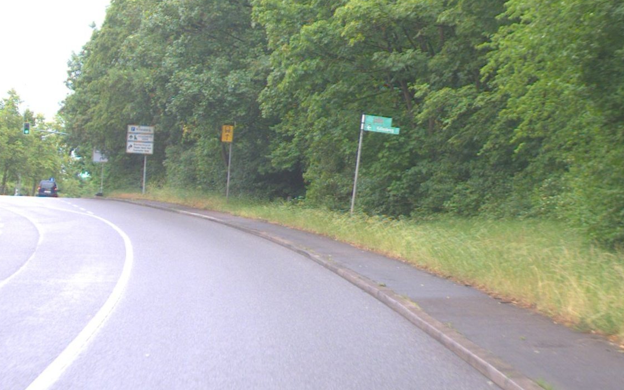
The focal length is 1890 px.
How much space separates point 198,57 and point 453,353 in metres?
56.7

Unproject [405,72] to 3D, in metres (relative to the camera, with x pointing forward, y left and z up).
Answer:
(51.19, -2.51, 3.28)

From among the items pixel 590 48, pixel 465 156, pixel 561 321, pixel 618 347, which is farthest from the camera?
pixel 465 156

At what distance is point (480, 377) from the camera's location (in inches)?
570

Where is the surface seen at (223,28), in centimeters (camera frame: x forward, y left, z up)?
(7346, 344, 642)

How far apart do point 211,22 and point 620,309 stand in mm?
57815

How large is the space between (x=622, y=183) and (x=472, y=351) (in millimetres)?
13641

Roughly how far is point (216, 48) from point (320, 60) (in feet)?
72.7

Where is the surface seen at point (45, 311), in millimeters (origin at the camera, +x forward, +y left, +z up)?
(20757, 2914, -1270)

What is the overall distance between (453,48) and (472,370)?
33.7m

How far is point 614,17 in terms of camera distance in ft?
78.6

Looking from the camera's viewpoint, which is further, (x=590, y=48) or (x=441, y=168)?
(x=441, y=168)

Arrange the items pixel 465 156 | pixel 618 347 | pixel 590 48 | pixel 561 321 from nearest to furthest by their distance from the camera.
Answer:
pixel 618 347 → pixel 561 321 → pixel 590 48 → pixel 465 156

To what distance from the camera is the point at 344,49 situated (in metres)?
53.1

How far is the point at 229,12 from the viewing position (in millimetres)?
71308

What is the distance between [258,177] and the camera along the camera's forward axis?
74517mm

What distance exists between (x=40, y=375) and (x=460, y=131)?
34.8m

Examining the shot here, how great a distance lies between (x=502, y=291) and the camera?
2333 centimetres

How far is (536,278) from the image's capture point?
22.0 meters

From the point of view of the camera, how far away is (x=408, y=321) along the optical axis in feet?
64.6

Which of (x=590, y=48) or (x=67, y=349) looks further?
(x=590, y=48)

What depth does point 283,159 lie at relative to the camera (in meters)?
72.8
